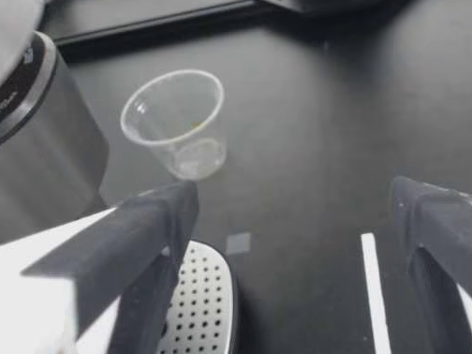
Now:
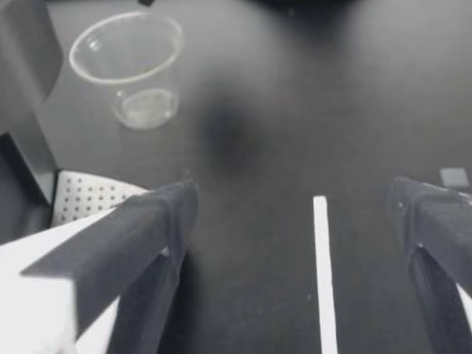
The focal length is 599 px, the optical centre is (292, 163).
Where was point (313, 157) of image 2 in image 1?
[358, 194]
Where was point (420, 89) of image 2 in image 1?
[459, 113]
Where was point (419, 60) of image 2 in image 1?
[456, 82]
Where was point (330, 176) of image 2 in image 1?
[376, 212]
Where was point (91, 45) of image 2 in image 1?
[139, 108]
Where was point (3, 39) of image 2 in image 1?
[51, 154]
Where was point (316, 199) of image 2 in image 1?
[363, 236]
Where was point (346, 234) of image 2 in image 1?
[397, 270]
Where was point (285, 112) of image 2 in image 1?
[327, 151]
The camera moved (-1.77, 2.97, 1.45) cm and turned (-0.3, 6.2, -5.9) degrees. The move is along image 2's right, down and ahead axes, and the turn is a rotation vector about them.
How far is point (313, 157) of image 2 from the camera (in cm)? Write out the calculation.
Same point in image 1: (358, 194)
Lens distortion: small
With the camera's turn undone = (358, 194) rotated by (0.3, -6.2, 5.9) degrees = (290, 194)
Disparity in y = 194 − 157 = 37 px
Pixels from centre = 194 − 163 = 31 px
Depth = (focal length × move down − pixels from centre × move ahead) / disparity = (599 × 2.97 − 31 × 1.45) / 37 = (1779.03 − 44.95) / 37 = 1734.08 / 37 = 46.9 cm
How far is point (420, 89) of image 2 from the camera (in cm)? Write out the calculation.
Same point in image 1: (459, 113)
Lens distortion: small
With the camera's turn undone = (459, 113) rotated by (0.3, -6.2, 5.9) degrees = (395, 125)
Disparity in y = 125 − 89 = 36 px
Pixels from centre = 125 − 163 = -38 px
Depth = (focal length × move down − pixels from centre × move ahead) / disparity = (599 × 2.97 − (-38) × 1.45) / 36 = (1779.03 − (-55.1)) / 36 = 1834.13 / 36 = 50.9 cm
